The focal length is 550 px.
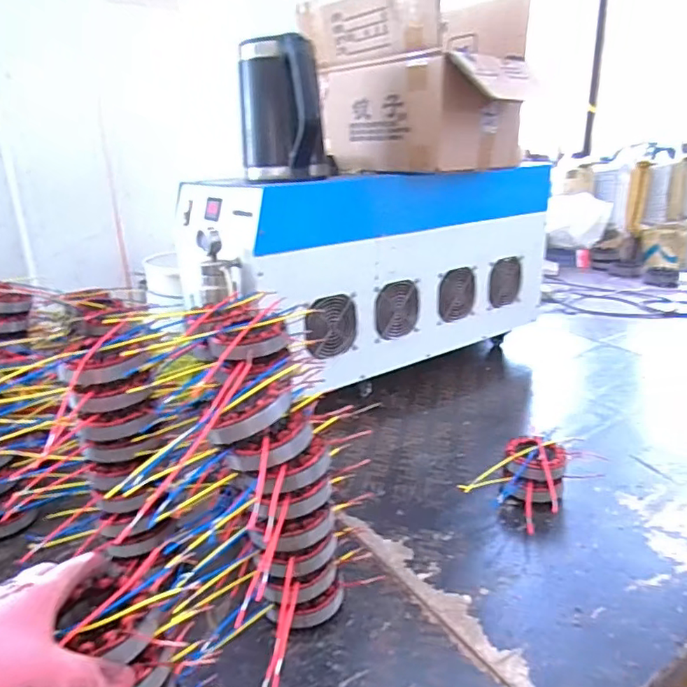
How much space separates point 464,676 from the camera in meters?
0.510

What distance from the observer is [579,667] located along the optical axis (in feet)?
1.686

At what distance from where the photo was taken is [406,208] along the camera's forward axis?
103.9 centimetres

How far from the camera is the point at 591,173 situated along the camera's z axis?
2.384m

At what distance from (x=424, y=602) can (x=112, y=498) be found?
0.363m

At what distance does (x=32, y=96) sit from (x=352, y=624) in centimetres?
149.3

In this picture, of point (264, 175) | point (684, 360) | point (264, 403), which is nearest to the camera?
point (264, 403)

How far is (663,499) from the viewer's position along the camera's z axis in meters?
0.756

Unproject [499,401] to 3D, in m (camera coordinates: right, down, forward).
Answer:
(0.309, 0.116, 1.085)

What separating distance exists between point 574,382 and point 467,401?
0.317 meters

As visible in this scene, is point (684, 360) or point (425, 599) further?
point (684, 360)

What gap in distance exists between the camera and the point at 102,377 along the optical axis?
0.556m

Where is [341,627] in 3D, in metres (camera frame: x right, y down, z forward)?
(-0.002, 0.295, 0.567)

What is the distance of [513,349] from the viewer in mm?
1391

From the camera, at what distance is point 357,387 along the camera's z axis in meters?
1.080

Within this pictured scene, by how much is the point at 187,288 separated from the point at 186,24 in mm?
857

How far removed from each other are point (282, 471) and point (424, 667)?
23.6 centimetres

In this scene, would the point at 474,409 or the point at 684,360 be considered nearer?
the point at 474,409

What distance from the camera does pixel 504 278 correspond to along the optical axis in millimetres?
1218

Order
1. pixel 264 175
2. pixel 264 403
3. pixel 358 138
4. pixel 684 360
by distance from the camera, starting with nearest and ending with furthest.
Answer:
pixel 264 403
pixel 264 175
pixel 358 138
pixel 684 360

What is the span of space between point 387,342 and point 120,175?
3.182 feet

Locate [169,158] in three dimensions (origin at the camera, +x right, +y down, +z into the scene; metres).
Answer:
(-0.506, -0.539, 1.589)

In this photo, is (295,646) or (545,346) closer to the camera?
(295,646)
